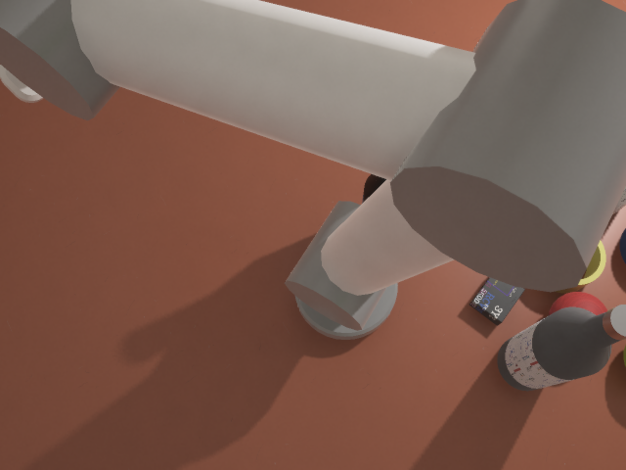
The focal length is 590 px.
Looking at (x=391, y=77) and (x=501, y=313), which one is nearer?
(x=391, y=77)

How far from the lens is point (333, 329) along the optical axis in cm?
79.5

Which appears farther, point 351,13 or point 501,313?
point 351,13

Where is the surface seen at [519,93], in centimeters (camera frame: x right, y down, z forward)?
(9.8, -6.7, 27.5)

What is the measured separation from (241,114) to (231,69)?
29 millimetres

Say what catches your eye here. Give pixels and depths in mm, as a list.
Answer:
- box [496, 300]: 812 mm
- bottle [565, 346]: 602 mm

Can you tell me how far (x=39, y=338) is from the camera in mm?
838

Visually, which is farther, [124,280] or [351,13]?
[351,13]

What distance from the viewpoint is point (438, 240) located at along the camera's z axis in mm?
345

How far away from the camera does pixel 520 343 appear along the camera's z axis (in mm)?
711

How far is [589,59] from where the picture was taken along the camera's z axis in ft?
0.908

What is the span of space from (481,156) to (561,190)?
0.127 feet

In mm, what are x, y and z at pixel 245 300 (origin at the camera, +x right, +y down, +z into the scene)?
(-96, 92, 847)

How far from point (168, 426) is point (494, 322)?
46.5 centimetres

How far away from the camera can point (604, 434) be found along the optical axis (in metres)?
0.772

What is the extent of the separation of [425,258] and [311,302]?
313 mm

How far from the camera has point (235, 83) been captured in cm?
36.4

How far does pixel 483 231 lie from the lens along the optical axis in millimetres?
302
